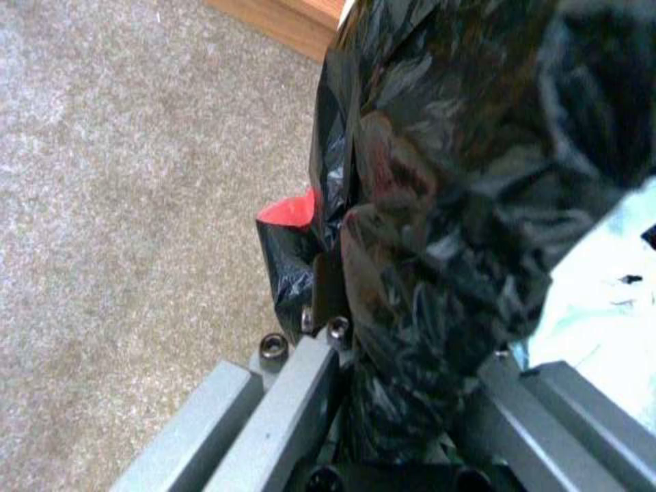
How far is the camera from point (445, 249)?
6.0 centimetres

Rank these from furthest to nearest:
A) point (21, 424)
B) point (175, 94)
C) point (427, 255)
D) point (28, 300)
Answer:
point (175, 94), point (28, 300), point (21, 424), point (427, 255)

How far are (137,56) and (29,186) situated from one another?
0.506ft

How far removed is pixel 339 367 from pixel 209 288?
27.0 cm

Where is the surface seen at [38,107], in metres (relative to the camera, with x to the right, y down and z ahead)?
(-0.304, -0.110, 0.348)

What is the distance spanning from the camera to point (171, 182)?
1.162 ft

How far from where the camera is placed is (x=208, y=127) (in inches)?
14.96

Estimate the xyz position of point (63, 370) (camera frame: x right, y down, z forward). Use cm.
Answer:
(-23.3, 8.1, 29.1)

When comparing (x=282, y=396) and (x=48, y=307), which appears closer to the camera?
(x=282, y=396)

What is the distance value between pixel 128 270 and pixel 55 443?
12.1cm

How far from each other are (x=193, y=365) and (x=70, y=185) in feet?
0.61

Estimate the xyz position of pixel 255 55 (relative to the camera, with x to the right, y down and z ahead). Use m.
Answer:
(-0.091, -0.181, 0.417)

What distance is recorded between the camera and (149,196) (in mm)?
346

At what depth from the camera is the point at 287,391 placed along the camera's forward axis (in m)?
0.08

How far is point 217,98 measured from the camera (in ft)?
1.28

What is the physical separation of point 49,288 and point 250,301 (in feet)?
0.60

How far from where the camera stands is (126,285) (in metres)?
0.32

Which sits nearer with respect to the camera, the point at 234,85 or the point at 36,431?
the point at 36,431

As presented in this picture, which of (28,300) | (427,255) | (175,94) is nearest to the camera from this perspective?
(427,255)

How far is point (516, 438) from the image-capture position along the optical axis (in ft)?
0.23

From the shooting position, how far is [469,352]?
0.06 metres

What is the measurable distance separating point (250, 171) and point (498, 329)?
344 mm

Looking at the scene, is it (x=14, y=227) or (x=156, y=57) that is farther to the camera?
(x=156, y=57)
